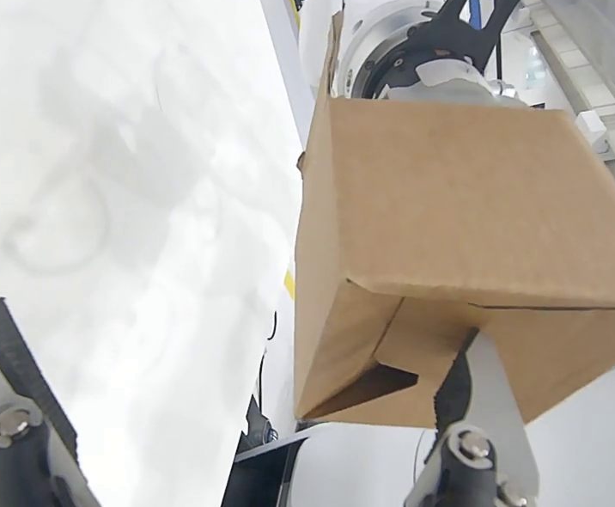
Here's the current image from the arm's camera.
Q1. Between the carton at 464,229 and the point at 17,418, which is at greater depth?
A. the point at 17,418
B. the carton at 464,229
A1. B

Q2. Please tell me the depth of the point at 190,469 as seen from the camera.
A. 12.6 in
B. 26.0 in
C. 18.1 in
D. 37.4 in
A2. A

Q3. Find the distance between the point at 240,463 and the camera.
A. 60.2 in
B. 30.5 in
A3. B

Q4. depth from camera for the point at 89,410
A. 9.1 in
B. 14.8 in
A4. A

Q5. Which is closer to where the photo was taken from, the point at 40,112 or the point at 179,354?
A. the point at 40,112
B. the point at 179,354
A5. A

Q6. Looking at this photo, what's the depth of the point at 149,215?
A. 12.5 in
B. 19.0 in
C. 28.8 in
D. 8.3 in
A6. A

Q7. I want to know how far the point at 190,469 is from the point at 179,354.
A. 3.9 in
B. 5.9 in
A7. A

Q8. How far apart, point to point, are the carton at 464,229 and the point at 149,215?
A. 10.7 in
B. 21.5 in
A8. A

